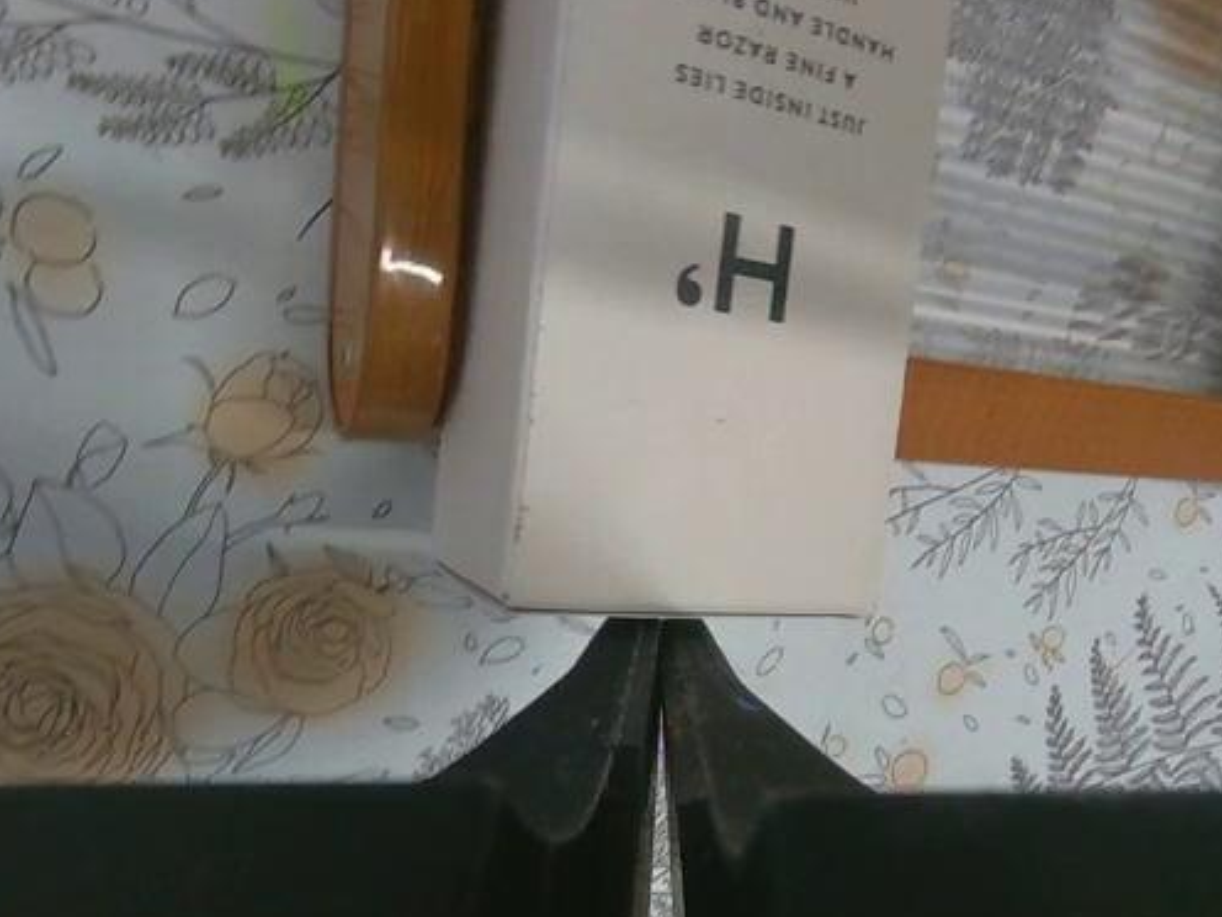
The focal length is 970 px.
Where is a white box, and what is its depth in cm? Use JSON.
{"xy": [723, 72], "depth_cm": 11.4}
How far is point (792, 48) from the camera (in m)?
0.12
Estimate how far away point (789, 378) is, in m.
0.12
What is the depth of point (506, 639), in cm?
18.0
